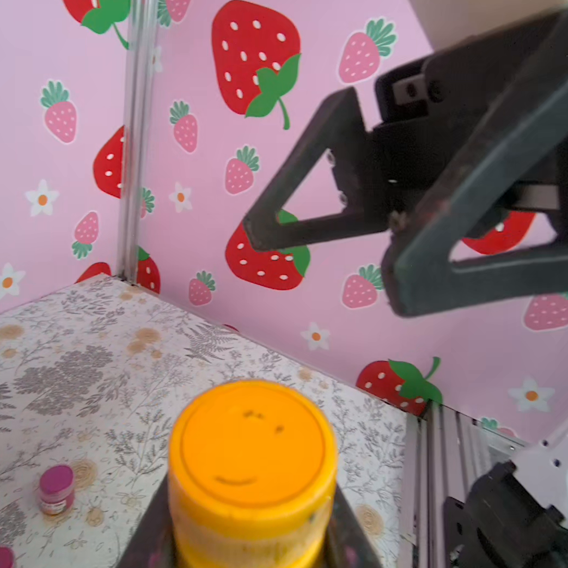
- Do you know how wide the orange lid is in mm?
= 30
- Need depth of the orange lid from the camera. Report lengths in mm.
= 66
